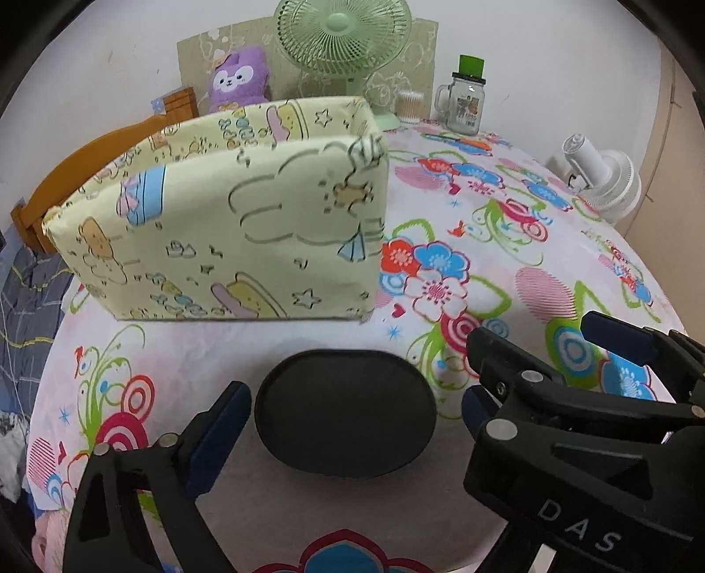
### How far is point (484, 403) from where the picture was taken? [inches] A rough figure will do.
3

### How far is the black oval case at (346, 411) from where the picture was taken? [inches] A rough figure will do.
4

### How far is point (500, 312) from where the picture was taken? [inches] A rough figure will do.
6

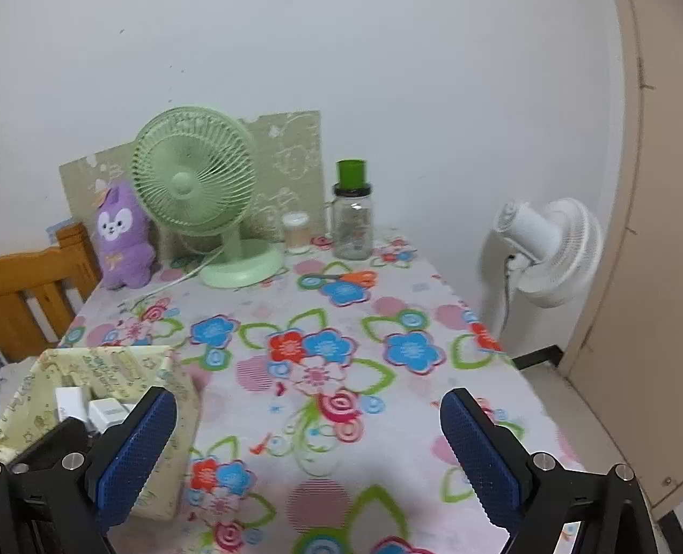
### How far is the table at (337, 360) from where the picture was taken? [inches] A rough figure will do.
16

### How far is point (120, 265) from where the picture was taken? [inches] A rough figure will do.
22

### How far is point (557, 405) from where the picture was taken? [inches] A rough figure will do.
43

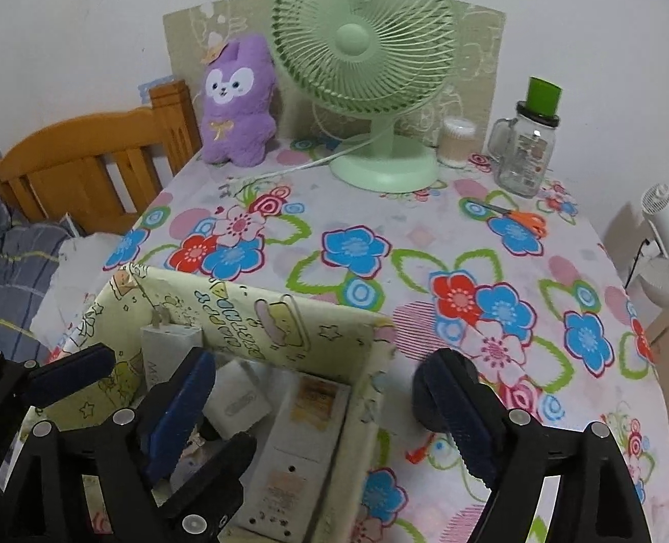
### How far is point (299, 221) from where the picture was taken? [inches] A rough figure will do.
15

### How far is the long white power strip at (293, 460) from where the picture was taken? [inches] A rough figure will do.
7

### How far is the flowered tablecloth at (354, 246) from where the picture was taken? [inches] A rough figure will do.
14

